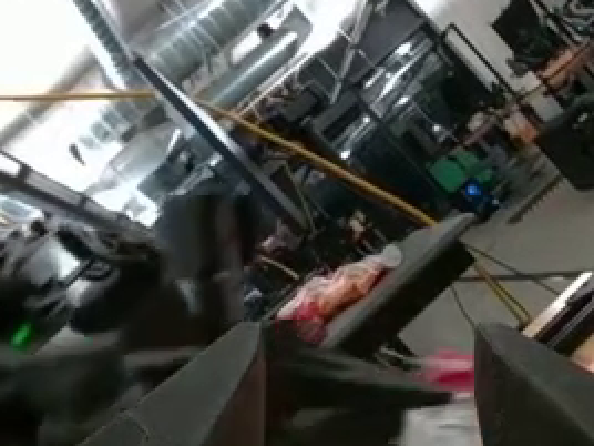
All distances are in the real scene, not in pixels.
Operator: I'm wondering how far the spot at pixel <541, 322> is from the spot at pixel <240, 98>. Tell me briefly.
Robot: Somewhere around 14.0 ft.
Operator: Between the spot at pixel <240, 98> and the spot at pixel <351, 400>, which is at greater depth? Tell me briefly.
Robot: That would be the spot at pixel <240, 98>.
Operator: how much further back is the spot at pixel <579, 36> compared to the spot at pixel <541, 322>
Tell me briefly.
Robot: About 11.5 ft further away.
Operator: Camera distance of the spot at pixel <340, 342>? Tell me briefly.
Robot: Maybe 3.4 ft.
Operator: Estimate the distance that separates the spot at pixel <579, 36> and the spot at pixel <25, 85>. Tell me briefly.
Robot: Approximately 10.8 ft.
Operator: Could you estimate how far the spot at pixel <25, 85> is from the camera? Tell me briefly.
Robot: Around 13.5 ft.
